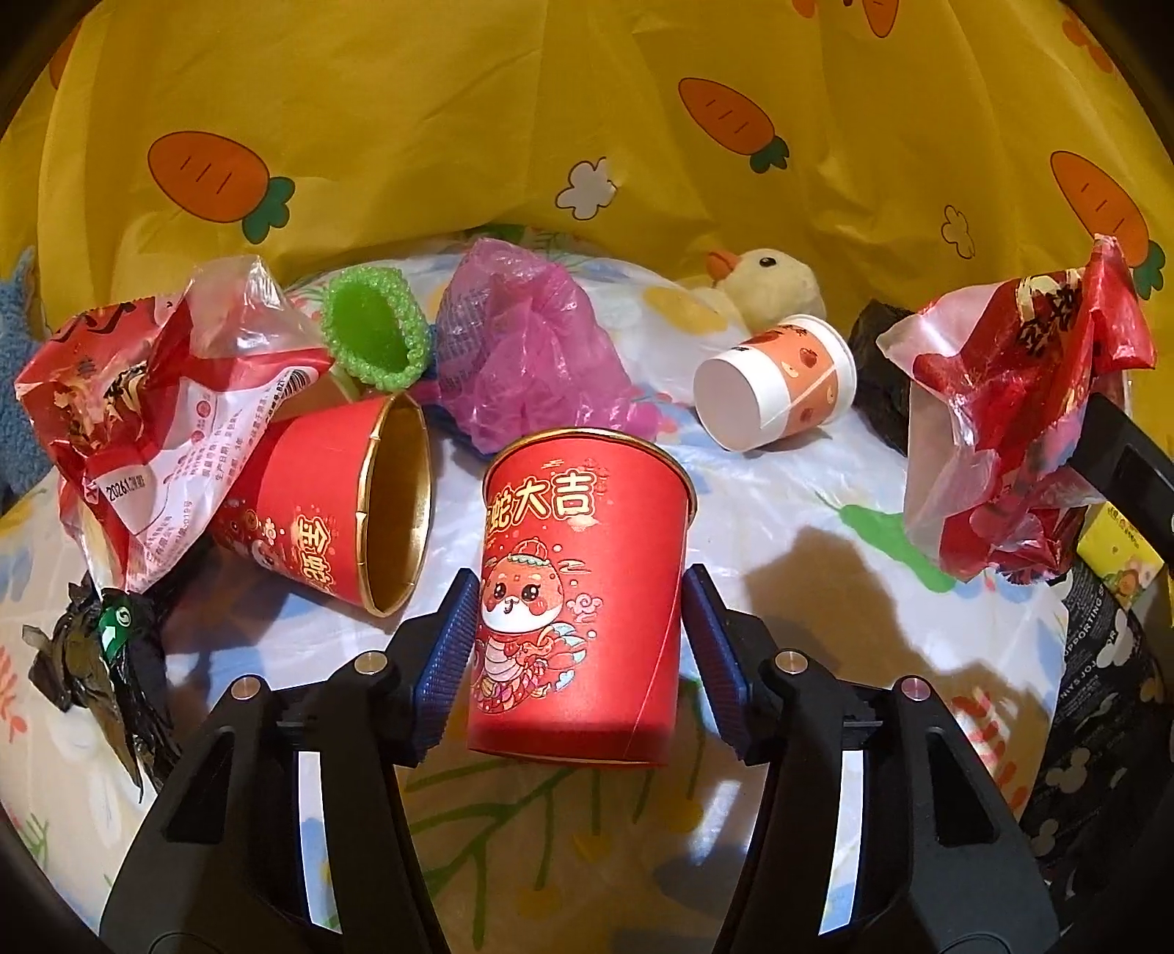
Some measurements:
What's the z-distance of the plush duck at [760, 286] from the camera (inches)? Round it.
16
How wide is the red paper cup at [577, 650], so I know how far to open the claw (inches)? Round it.
2
how far away is the flowered sheet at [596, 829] from the camera in this shot
Use inches. Round it.
4
How far off is the red paper cup at [577, 650] from whoever took this picture (inches)? Round it.
4
Could you work out the distance between the plush duck at [760, 286] and the flowered sheet at [596, 829] (inches)? Round it.
19
